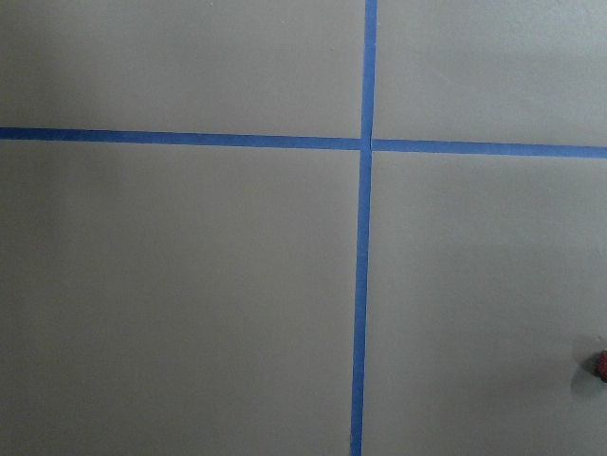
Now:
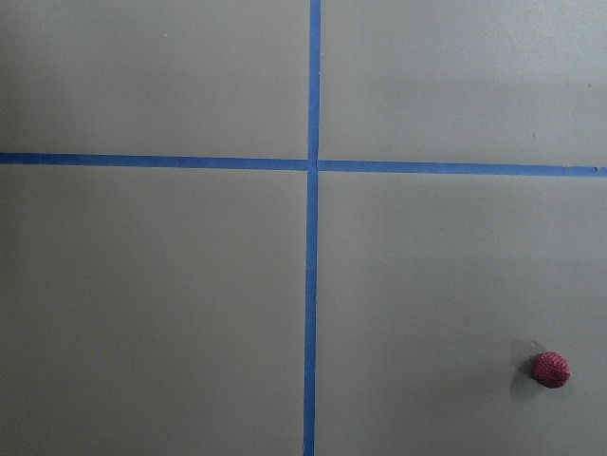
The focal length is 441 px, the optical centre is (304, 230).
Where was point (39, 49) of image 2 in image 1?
[79, 19]
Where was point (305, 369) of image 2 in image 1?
[354, 359]
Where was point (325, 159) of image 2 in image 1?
[380, 137]
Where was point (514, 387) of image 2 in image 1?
[576, 384]
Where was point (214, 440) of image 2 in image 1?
[259, 429]
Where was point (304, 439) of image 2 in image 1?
[352, 431]
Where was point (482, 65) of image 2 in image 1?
[553, 36]
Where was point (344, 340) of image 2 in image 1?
[396, 331]
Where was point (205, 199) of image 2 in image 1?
[252, 179]
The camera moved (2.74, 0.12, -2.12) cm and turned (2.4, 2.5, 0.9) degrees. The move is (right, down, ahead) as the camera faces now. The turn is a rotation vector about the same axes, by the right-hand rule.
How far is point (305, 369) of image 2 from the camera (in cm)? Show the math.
Match in image 1: (354, 359)
Lens distortion: small
With the camera's turn undone = (354, 359) rotated by (-2.4, -2.5, -0.9) degrees = (337, 378)
Disparity in x = 337 − 305 = 32 px
Pixels from centre = 337 − 304 = 33 px
Depth = (focal length × move right − pixels from centre × move ahead) ÷ disparity = (441 × 2.74 − 33 × (-2.12)) ÷ 32 = (1208.34 − (-69.96)) ÷ 32 = 1278.3 ÷ 32 = 39.9 cm
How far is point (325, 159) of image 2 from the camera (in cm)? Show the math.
Match in image 1: (380, 137)
Lens distortion: small
With the camera's turn undone = (380, 137) rotated by (-2.4, -2.5, -0.9) degrees = (358, 156)
Disparity in x = 358 − 325 = 33 px
Pixels from centre = 358 − 304 = 54 px
Depth = (focal length × move right − pixels from centre × move ahead) ÷ disparity = (441 × 2.74 − 54 × (-2.12)) ÷ 33 = (1208.34 − (-114.48)) ÷ 33 = 1322.82 ÷ 33 = 40.1 cm
